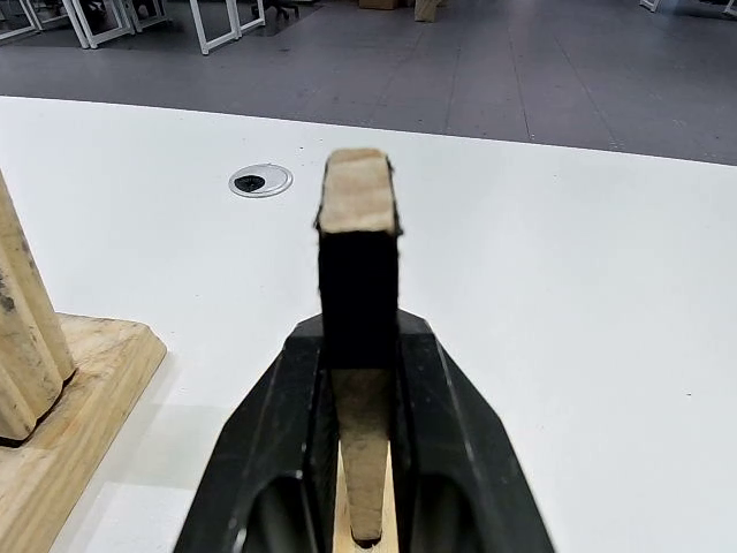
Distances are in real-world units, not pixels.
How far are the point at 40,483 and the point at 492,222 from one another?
304 mm

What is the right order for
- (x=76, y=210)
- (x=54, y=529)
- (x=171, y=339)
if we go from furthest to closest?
(x=76, y=210) > (x=171, y=339) > (x=54, y=529)

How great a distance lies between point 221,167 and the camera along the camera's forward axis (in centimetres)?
32.9

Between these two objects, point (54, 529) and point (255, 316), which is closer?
point (54, 529)

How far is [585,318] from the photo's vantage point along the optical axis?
0.220m

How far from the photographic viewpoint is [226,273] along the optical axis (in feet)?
0.793

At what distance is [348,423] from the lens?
3.05 inches

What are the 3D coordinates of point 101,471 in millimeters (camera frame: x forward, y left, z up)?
(159, 119, -78)

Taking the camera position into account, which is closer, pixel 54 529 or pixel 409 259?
pixel 54 529

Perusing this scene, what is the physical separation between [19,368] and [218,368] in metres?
0.080

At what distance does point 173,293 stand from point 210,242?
0.171ft

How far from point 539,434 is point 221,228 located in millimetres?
253

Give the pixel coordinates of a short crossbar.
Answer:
[358, 265]

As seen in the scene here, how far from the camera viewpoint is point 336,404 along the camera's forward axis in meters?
0.072

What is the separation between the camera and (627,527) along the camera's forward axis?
150mm

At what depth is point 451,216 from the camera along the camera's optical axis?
287mm

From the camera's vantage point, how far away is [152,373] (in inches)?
7.45

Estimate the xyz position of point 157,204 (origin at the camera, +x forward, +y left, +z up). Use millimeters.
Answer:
(293, 172, 79)
